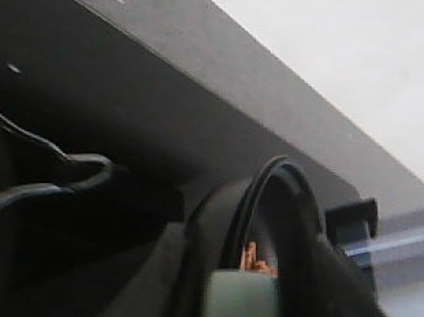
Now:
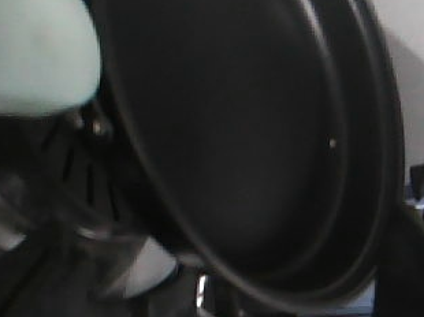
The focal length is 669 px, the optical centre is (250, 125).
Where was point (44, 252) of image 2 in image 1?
on the gripper
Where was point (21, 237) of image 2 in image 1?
out of view
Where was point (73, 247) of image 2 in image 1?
on the gripper
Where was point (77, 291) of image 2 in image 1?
on the gripper
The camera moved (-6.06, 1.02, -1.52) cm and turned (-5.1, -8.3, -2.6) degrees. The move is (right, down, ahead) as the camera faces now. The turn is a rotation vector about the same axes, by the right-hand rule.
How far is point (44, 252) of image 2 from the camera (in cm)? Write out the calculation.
Match in image 1: it moves with the camera, so can't triangulate
Estimated depth ≈ 9.6 cm
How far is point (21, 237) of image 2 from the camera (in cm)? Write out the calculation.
Match in image 1: out of view, so can't triangulate
Estimated depth ≈ 21.1 cm
